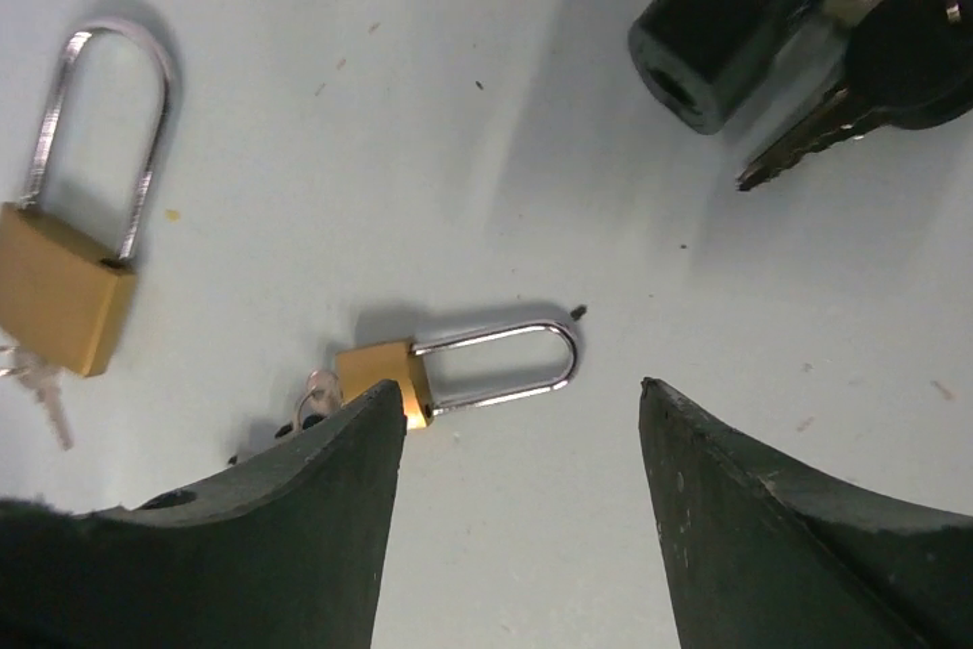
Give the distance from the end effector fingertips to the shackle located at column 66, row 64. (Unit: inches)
8.2 in

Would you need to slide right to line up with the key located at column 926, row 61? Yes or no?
Yes

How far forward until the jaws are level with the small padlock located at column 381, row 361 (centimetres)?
2.9 cm

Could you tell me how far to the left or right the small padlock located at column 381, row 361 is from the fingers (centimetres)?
Left 4.5 cm

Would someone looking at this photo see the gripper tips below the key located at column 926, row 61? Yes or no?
Yes

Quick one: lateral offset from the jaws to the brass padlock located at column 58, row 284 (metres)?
Left 0.169 m

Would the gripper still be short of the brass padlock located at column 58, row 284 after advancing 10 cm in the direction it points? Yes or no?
No

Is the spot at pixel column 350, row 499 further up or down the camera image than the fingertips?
Down

